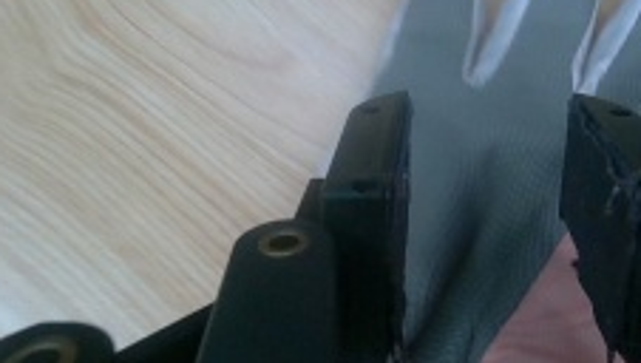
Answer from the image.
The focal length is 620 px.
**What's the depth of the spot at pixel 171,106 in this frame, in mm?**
183 millimetres

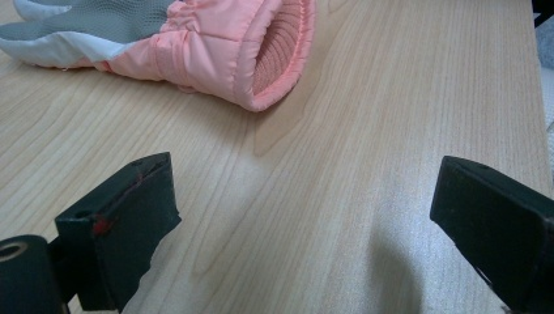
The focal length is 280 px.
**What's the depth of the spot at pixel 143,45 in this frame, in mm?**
147 millimetres

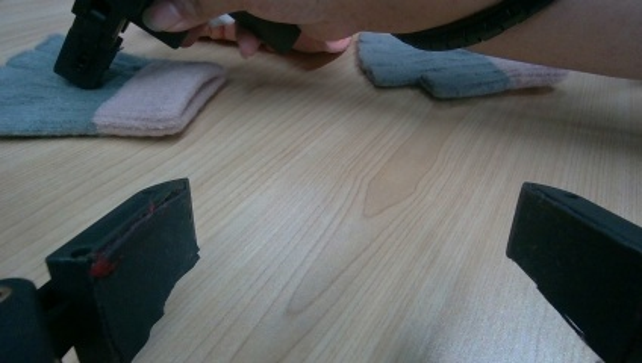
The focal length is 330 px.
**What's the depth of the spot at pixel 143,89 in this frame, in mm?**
205 millimetres

